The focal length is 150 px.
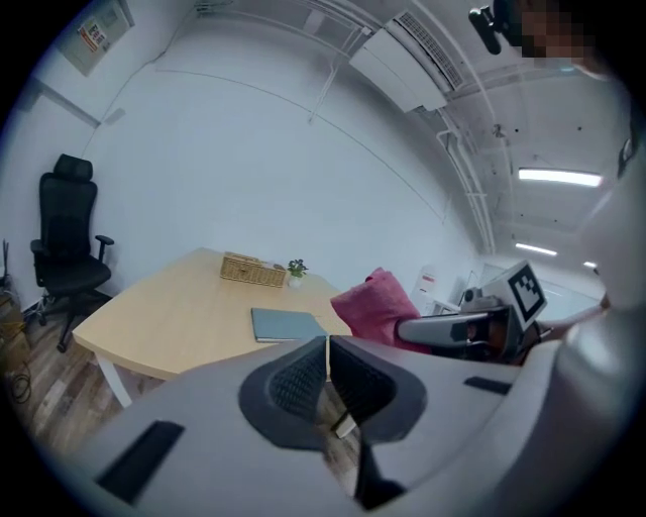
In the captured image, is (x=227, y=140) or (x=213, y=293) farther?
(x=227, y=140)

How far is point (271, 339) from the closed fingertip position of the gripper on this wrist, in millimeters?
311

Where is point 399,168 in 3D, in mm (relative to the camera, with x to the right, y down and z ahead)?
(951, -1123, 1615)

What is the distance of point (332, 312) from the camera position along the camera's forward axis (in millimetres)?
667

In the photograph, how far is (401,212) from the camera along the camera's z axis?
5.707 ft

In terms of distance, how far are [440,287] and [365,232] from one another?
2298mm

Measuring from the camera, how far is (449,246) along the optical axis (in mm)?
2463

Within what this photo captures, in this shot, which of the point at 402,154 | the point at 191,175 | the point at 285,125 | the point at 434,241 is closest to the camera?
the point at 191,175

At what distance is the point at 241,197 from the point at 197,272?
0.73 meters

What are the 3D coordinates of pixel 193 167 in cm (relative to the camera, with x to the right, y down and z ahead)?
(-99.8, -70.1, 85.0)

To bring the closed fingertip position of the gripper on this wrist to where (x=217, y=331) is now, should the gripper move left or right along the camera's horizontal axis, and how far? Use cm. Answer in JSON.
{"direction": "left", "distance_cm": 26.4}

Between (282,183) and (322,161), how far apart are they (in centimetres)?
43.6

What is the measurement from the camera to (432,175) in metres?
1.92

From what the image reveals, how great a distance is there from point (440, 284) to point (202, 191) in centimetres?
376.6

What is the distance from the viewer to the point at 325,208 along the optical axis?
4.402 feet

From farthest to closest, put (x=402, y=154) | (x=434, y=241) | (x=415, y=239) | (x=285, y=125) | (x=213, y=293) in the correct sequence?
(x=434, y=241)
(x=415, y=239)
(x=402, y=154)
(x=285, y=125)
(x=213, y=293)

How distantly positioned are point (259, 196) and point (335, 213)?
0.69m

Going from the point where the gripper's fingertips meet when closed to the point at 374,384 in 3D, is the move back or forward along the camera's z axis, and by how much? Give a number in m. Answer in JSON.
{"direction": "back", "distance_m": 0.049}

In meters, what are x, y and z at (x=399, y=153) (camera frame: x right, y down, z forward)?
(0.965, -1.318, 1.580)

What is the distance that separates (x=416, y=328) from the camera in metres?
0.14

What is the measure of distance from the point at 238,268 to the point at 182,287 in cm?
26.2

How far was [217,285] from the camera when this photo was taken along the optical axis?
0.53 meters

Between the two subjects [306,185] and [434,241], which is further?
[434,241]

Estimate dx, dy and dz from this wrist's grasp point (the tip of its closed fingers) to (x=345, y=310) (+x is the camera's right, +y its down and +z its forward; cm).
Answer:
(1.8, 0.8, 6.0)

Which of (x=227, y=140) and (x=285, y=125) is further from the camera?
(x=285, y=125)

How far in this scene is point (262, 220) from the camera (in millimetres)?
1155

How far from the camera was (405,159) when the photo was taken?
5.354ft
